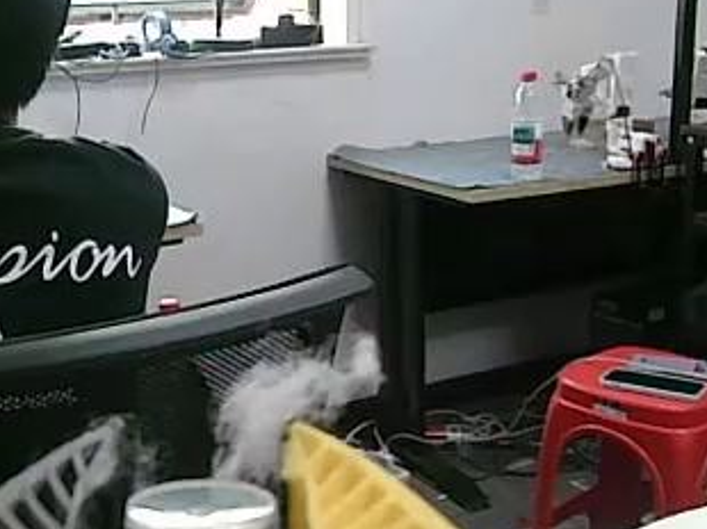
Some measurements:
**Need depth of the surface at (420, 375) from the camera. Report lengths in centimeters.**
211

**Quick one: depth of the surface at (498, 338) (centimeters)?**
237

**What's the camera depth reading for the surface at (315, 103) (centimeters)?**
212

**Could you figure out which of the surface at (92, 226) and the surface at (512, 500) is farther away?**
surface at (512, 500)

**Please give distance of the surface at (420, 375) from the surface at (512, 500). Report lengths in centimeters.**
30

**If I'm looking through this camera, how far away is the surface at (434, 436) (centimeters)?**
217

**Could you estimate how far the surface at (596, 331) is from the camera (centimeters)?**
222

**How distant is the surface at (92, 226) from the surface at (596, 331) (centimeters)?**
163

